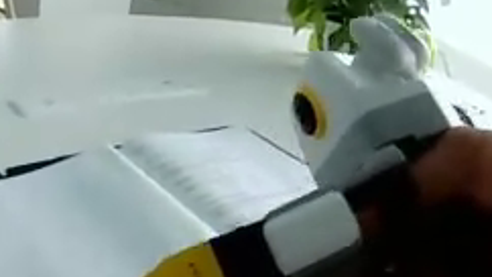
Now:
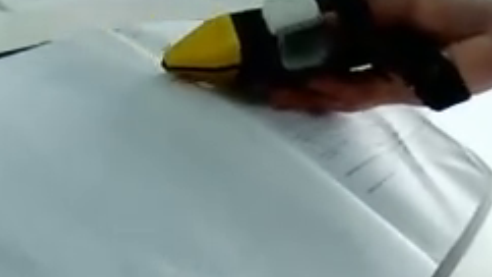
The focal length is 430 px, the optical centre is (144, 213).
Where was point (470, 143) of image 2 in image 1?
hidden
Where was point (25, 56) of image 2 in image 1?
[42, 173]
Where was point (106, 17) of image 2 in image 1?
[112, 129]
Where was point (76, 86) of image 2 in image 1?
[85, 208]
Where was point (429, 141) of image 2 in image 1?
hidden
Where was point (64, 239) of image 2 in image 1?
out of view
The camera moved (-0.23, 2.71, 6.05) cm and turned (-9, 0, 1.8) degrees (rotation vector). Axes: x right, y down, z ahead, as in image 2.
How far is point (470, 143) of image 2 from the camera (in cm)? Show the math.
Match in image 1: hidden, so can't triangulate
Depth by eye ≈ 30.4 cm
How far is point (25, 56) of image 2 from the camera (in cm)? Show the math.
Match in image 1: (42, 173)
Lens distortion: too large to triangulate
Depth by eye ≈ 29.7 cm
